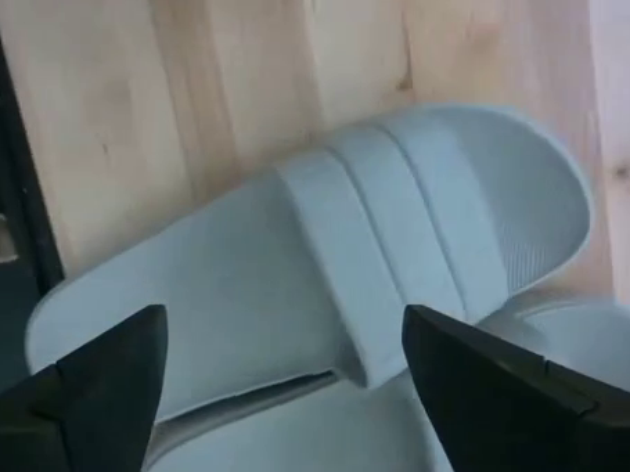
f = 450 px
Q: fingertip offset to the pale grey rubbery slide sandal at (x=428, y=212) in gripper frame?

You'd move 5.5cm right, 0.7cm up and 7.0cm forward.

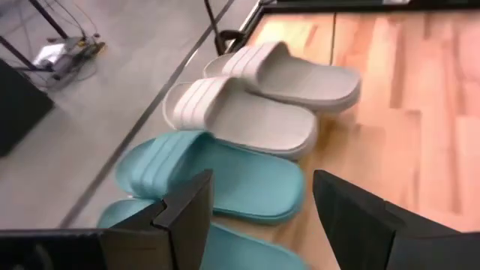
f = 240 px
Q: fingertip offset to the pale grey slide at (x=301, y=82) in gripper frame?

You'd move 7.7cm right, 0.8cm up and 27.3cm forward.

